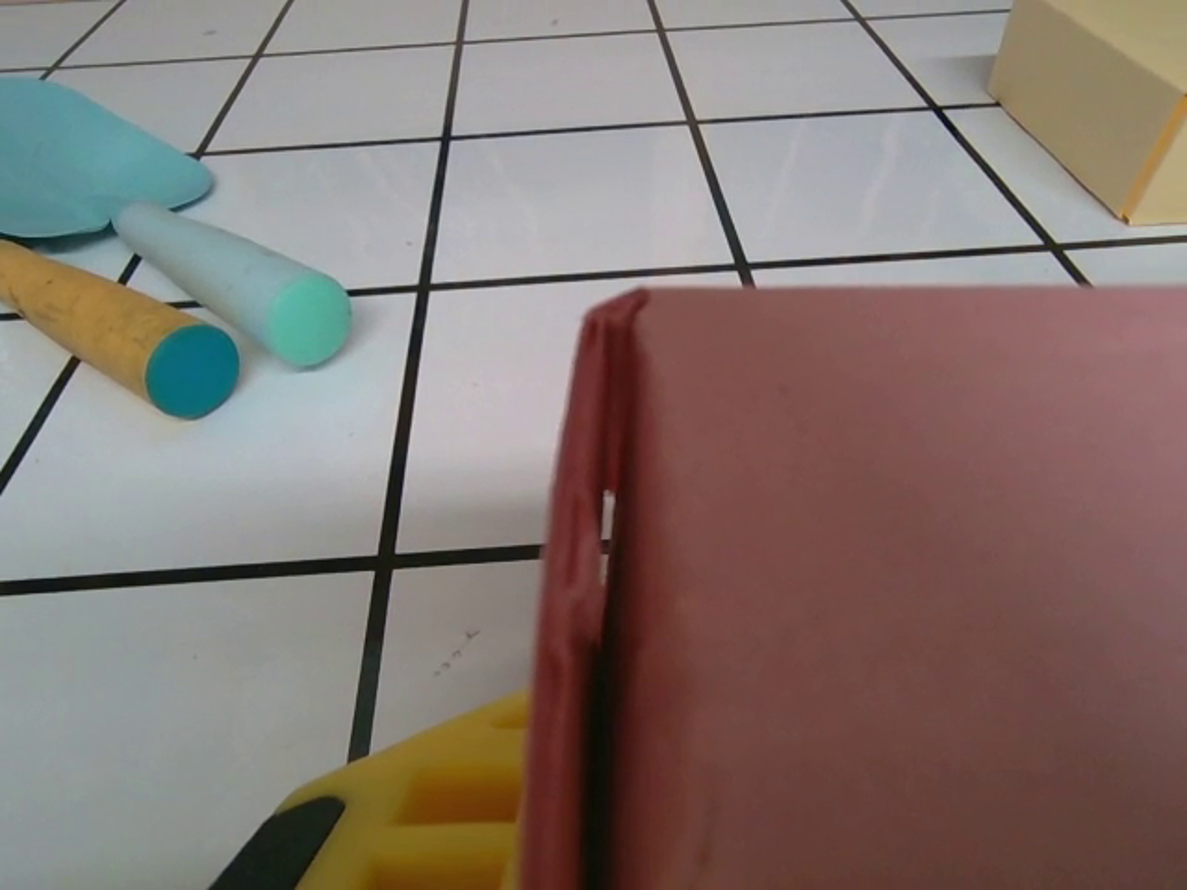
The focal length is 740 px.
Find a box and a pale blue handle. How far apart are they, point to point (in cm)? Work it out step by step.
Box: pixel (1089, 73), depth ~ 24.6 cm
Pale blue handle: pixel (290, 306), depth ~ 18.5 cm
Offset across the image ~ 26.2 cm
Depth offset = 24.6 - 18.5 = 6.1 cm
Distance = sqrt(offset across the image**2 + depth offset**2) = sqrt(26.2**2 + 6.1**2) = 26.9 cm
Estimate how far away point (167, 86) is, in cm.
33.8
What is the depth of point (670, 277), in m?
0.227
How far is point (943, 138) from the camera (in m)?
0.280
